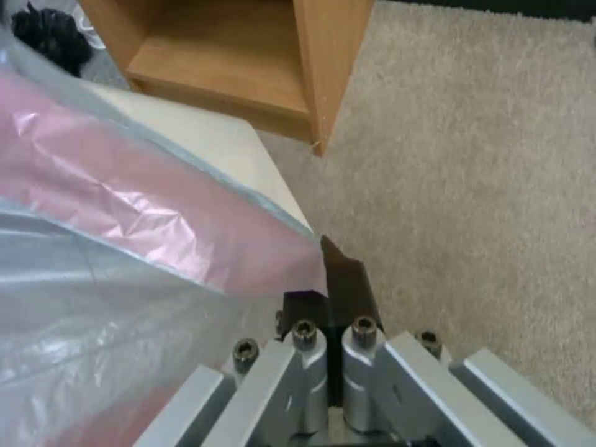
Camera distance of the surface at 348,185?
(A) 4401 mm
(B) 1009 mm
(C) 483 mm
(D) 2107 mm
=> (C)
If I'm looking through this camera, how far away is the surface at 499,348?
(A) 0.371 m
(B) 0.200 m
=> (A)
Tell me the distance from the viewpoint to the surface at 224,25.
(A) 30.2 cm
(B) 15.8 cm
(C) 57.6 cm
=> (C)
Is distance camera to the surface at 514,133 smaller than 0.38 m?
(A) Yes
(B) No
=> (B)
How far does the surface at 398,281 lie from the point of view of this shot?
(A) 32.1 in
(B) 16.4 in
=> (B)
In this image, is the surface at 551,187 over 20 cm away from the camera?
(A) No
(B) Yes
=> (B)
